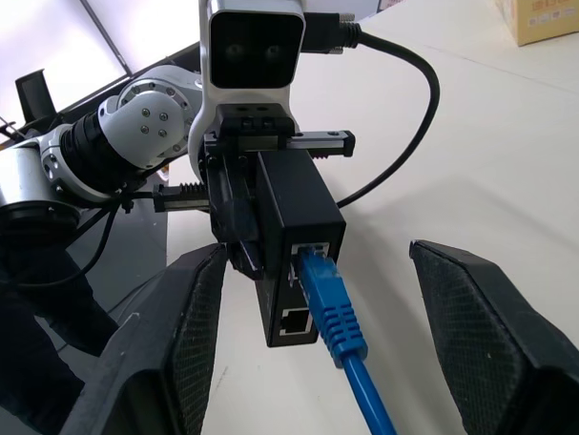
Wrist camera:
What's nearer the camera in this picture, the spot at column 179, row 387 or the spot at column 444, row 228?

the spot at column 179, row 387

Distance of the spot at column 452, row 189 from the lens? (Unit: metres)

0.281 m

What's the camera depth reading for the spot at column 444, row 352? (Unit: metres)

0.084 m

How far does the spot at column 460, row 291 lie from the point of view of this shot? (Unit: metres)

0.077 m

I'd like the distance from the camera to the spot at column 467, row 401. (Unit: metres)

0.073 m

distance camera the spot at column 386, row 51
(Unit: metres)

0.185 m

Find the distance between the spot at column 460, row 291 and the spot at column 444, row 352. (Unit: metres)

0.017 m

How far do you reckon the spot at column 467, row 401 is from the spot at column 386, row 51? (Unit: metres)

0.162 m

